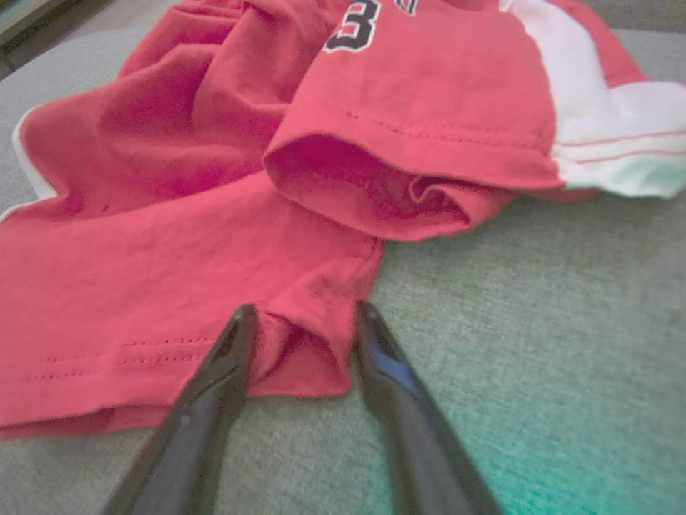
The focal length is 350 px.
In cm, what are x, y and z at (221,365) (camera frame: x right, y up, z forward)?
(-2.9, -2.6, 8.0)

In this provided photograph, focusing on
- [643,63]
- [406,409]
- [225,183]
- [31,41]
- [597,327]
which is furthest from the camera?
[31,41]

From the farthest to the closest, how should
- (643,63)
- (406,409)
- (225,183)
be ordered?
(643,63), (225,183), (406,409)

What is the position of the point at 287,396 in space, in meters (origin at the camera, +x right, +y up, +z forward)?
(-0.015, -0.038, 0.092)

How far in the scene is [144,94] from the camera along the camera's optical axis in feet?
0.419

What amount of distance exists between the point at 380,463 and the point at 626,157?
0.335 feet

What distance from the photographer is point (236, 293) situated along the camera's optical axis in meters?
0.107

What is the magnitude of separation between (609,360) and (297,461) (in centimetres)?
7.7

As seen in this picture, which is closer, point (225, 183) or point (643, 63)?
point (225, 183)

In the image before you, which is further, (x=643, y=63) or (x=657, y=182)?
(x=643, y=63)

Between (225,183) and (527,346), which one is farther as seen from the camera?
(225,183)

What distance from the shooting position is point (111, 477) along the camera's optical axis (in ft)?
0.279

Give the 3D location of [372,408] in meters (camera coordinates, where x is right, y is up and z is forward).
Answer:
(0.007, -0.036, 0.082)

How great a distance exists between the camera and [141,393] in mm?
89

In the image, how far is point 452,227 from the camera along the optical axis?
10.5 cm

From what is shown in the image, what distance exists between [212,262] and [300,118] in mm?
52

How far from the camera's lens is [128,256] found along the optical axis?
0.111 meters

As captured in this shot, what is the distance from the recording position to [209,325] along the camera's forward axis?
10.0 centimetres

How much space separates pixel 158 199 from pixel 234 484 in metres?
0.109

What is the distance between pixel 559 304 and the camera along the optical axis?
0.314 feet

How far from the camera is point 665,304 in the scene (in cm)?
9.2

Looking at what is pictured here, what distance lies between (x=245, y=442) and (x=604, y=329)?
0.307ft

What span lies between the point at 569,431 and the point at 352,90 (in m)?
0.104
